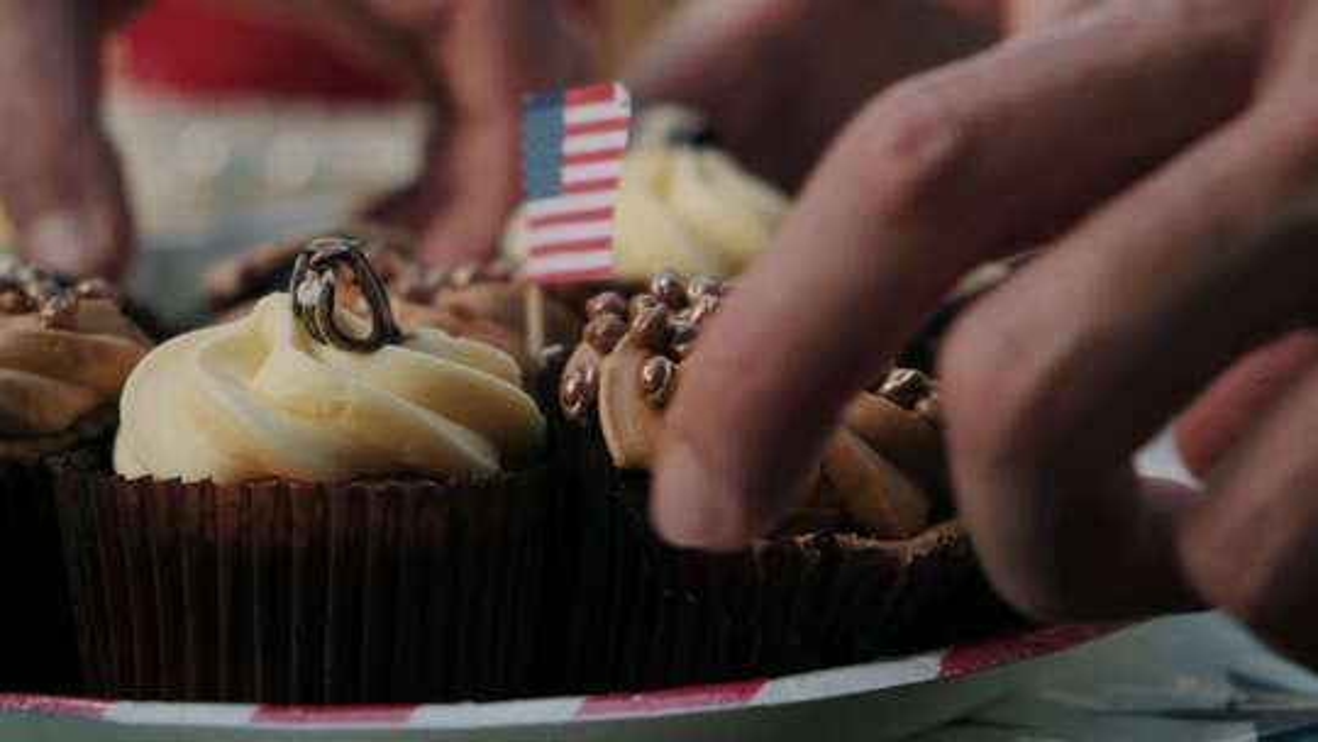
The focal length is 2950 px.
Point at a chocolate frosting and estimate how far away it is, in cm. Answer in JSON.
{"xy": [853, 464], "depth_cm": 40.9}
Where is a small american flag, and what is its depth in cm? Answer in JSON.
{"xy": [574, 179], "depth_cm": 47.9}
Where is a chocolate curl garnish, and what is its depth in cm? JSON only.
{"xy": [323, 296], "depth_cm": 41.1}
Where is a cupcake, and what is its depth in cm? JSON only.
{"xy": [316, 513], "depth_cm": 40.1}
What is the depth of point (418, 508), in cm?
40.3
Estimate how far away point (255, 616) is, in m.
0.408
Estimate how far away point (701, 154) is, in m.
0.643
